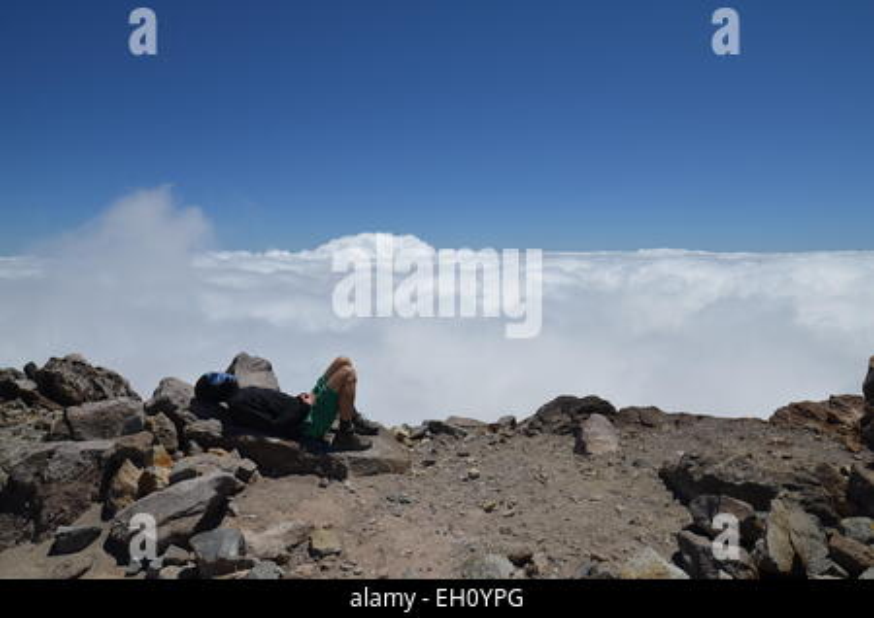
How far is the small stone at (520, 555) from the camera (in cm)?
619.1
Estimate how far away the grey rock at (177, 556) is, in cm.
596.9
